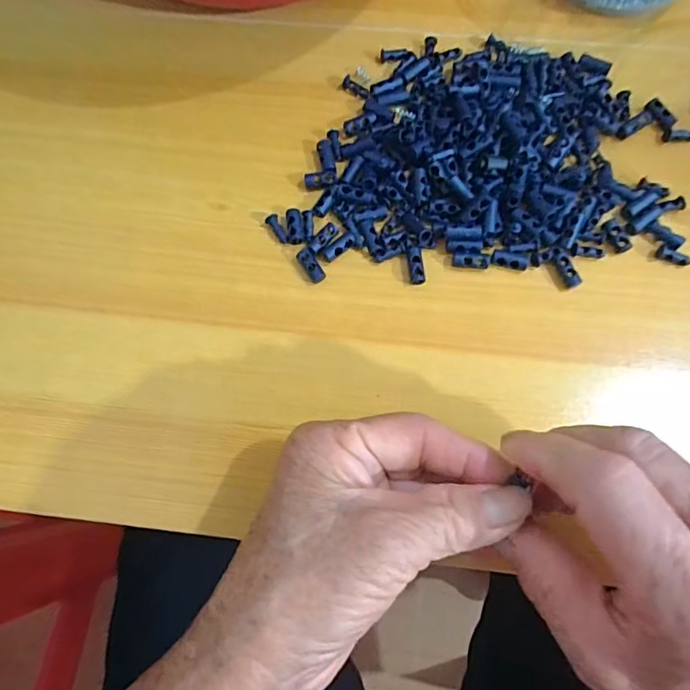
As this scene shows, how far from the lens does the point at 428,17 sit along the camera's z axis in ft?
1.009

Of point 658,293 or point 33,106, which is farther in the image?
point 33,106

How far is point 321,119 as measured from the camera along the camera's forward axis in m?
0.293

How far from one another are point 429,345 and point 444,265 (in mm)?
46

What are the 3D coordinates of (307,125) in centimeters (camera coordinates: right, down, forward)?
(-2.2, -12.6, 29.2)

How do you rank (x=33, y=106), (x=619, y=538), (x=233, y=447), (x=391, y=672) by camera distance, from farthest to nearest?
(x=391, y=672), (x=33, y=106), (x=233, y=447), (x=619, y=538)

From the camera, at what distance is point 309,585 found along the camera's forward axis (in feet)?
0.512

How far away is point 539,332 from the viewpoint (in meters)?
0.256

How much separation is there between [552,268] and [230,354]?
0.562 ft

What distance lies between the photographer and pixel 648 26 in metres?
0.303

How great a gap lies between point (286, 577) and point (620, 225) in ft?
0.780

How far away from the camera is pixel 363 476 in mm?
184

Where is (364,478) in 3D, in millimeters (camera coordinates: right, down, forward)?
(7, 48, 184)

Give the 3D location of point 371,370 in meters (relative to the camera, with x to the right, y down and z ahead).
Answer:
(0.013, 0.012, 0.253)

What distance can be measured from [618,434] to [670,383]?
0.363 ft

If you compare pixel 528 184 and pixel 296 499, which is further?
pixel 528 184

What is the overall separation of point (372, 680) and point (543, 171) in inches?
26.13

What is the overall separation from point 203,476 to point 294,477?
7.9 centimetres

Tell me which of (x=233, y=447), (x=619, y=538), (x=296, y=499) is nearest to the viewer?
(x=619, y=538)

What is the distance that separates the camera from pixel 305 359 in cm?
25.4

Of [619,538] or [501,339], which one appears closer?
[619,538]

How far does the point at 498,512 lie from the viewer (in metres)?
0.179

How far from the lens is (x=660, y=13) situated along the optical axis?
30.6 centimetres
